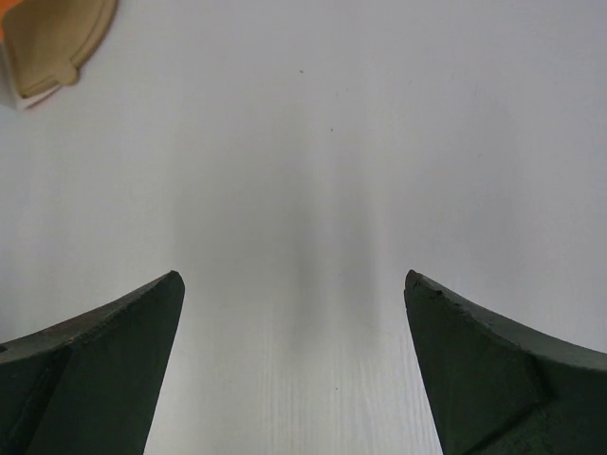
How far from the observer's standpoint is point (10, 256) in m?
0.323

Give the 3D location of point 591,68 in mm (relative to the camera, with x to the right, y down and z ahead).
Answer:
(219, -123, 279)

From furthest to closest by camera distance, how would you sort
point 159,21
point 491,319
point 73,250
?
point 159,21 → point 73,250 → point 491,319

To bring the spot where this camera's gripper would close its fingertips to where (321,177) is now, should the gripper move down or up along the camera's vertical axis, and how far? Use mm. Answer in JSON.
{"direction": "up", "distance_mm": 62}

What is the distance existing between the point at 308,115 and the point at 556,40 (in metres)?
0.201

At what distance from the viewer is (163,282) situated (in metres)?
0.128

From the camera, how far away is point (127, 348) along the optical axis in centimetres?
10.0

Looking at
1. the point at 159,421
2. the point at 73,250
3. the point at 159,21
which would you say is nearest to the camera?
the point at 159,421

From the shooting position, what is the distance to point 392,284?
27.4 centimetres

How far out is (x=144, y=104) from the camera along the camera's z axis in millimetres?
329

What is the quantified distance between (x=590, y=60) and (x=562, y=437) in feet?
1.062

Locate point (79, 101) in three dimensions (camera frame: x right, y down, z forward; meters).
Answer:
(-0.207, -0.119, 0.339)

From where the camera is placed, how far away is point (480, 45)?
0.965 feet

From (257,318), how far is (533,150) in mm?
243

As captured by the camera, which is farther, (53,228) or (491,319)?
(53,228)

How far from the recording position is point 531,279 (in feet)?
0.853

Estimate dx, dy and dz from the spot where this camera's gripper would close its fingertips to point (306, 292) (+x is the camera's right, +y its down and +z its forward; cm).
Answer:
(0.6, 2.7, 13.3)

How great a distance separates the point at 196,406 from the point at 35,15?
0.354 meters

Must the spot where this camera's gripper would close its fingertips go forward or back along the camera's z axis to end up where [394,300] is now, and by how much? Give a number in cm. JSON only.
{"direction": "forward", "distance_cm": 12.3}

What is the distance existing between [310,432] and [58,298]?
23.4 centimetres

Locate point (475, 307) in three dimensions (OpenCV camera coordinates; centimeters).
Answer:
(5.0, 2.2, 10.7)

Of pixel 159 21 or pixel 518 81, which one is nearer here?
pixel 518 81

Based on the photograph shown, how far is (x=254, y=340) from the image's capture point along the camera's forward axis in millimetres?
282

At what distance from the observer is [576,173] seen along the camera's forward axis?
268 mm

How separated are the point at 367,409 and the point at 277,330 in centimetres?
8.5

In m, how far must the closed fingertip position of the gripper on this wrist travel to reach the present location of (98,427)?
0.081
